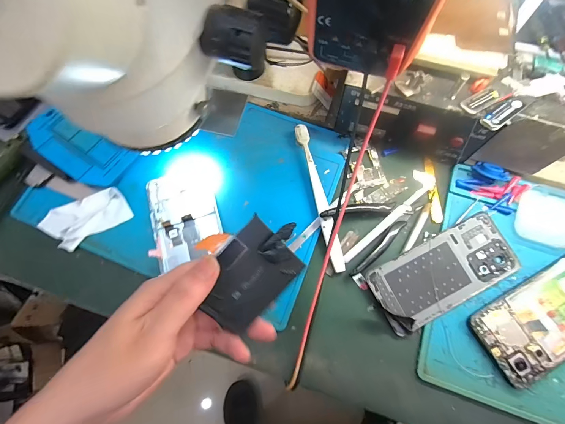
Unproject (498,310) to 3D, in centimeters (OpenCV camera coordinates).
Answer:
(22.0, 10.0, 30.0)

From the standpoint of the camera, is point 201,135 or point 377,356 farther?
point 201,135

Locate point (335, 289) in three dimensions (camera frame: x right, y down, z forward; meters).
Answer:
(0.058, 0.084, 0.320)

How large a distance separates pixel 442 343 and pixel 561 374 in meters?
0.109

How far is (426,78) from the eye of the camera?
0.278m

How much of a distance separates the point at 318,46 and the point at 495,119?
0.597 ft

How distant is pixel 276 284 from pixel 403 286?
15.4cm

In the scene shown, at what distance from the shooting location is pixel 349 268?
12.63 inches

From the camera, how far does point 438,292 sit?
308 mm

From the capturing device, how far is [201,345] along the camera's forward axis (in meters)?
0.242

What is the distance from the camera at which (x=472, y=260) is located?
318 millimetres

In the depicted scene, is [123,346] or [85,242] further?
[85,242]

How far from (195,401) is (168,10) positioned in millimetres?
1284

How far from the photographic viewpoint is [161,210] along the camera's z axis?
1.135 ft

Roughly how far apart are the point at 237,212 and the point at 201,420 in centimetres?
111.8

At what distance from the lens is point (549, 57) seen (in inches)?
15.56

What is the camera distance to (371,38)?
214 mm

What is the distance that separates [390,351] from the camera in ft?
0.975

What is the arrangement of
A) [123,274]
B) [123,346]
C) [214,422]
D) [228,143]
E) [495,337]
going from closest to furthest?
[123,346], [495,337], [123,274], [228,143], [214,422]

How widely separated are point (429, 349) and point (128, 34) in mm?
345

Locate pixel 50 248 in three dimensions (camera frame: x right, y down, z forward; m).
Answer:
(-0.261, 0.041, 0.331)

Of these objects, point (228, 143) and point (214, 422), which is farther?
point (214, 422)

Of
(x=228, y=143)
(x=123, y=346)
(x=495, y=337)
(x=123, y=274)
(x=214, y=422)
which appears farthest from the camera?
(x=214, y=422)
